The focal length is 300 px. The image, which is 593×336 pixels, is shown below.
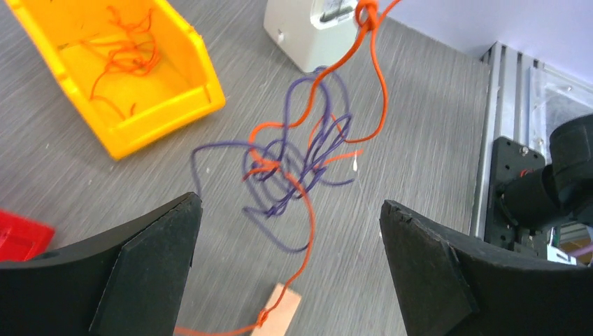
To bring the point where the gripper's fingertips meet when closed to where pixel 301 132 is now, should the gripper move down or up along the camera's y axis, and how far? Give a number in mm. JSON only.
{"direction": "up", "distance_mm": 61}

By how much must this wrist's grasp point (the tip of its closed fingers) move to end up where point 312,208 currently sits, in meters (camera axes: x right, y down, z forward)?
(0.020, 0.024, 0.168)

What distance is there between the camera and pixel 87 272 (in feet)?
0.223

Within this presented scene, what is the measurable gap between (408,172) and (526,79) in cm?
30.8

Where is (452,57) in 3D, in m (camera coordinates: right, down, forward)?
(0.247, -0.177, 0.477)

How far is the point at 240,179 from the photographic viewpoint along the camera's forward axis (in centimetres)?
31.5

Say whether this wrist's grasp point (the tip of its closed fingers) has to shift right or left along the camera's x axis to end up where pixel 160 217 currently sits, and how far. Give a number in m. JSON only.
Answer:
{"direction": "left", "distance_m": 0.047}

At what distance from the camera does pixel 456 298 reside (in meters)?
0.081

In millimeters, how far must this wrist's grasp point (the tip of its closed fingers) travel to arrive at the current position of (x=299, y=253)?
158

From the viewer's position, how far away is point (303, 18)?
35.2 centimetres

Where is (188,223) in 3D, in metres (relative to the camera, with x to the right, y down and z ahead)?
(-0.048, 0.024, 0.132)

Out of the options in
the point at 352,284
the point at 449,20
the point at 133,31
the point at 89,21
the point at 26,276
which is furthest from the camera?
the point at 449,20

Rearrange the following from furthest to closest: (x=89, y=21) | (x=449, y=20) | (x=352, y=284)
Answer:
(x=449, y=20)
(x=89, y=21)
(x=352, y=284)

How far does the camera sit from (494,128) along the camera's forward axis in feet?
1.380

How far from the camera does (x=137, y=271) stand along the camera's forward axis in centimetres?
9.0

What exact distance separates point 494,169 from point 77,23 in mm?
515

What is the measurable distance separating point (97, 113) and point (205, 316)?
19.4 cm

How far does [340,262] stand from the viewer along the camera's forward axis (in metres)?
0.298

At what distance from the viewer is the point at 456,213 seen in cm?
35.0

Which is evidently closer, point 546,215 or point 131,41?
point 546,215

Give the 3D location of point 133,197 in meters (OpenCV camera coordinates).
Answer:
(-0.155, 0.027, 0.285)

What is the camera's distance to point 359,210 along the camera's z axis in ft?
1.074

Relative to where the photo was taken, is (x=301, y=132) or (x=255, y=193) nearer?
(x=255, y=193)

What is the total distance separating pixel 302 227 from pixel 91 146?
22.5 cm

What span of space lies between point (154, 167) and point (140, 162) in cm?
1.6

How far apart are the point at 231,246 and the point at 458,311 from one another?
0.761 feet

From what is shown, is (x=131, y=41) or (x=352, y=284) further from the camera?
(x=131, y=41)
